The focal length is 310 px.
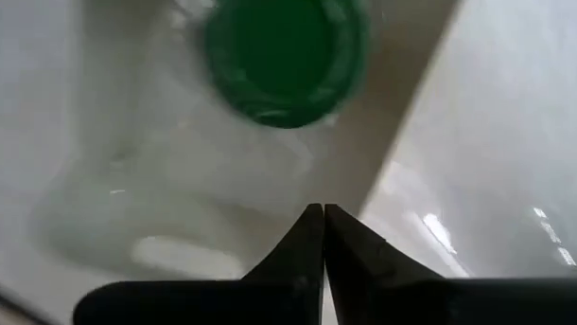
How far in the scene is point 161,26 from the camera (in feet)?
0.599

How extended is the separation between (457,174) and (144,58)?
221 millimetres

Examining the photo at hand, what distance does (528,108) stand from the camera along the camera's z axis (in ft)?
0.629

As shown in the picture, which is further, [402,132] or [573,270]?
[573,270]

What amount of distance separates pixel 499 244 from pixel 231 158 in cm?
21.6

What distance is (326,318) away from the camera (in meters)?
0.269

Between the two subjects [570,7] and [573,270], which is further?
[573,270]

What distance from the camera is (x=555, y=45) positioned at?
0.580ft

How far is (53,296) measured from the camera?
10.86 inches

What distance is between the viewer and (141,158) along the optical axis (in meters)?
0.217

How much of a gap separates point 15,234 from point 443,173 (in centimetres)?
33.4

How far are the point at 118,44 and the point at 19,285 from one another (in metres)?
0.239

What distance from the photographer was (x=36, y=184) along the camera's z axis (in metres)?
0.230

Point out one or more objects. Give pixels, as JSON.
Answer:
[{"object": "green lid", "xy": [287, 54]}]

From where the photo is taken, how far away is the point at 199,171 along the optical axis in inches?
8.57

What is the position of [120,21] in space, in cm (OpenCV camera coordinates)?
(-9.9, -8.3, 18.3)

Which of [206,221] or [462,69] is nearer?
[462,69]

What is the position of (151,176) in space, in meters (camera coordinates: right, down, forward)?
(-0.098, 0.010, 0.222)
